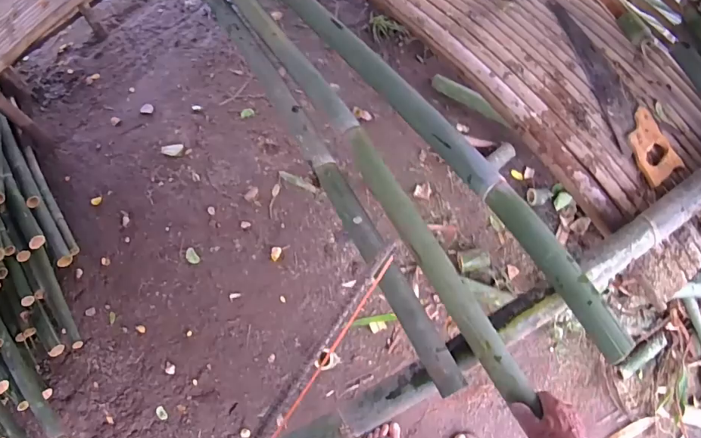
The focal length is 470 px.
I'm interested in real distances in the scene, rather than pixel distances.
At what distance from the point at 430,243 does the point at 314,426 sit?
0.343 metres

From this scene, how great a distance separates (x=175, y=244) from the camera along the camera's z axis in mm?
1443

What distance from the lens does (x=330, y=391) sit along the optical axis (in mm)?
1228

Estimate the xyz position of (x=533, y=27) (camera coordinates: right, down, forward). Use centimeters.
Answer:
(40.9, -44.2, 93.1)

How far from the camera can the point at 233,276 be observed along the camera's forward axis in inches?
54.44

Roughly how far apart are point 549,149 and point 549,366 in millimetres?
690

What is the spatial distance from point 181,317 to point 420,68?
44.98 inches

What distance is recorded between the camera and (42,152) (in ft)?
5.328

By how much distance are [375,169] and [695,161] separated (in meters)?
0.689

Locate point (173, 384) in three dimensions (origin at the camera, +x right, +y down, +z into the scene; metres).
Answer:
(-0.527, 0.482, 1.251)

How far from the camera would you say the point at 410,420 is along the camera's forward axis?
118.3cm

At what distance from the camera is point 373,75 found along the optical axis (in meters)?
0.853

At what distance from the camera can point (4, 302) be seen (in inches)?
47.83

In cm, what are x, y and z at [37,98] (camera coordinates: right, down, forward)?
(-141.3, -61.3, 174.6)

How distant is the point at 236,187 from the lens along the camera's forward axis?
1497mm

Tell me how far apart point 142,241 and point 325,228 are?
618 millimetres

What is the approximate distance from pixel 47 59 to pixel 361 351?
1.970m

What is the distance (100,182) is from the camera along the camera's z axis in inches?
61.57
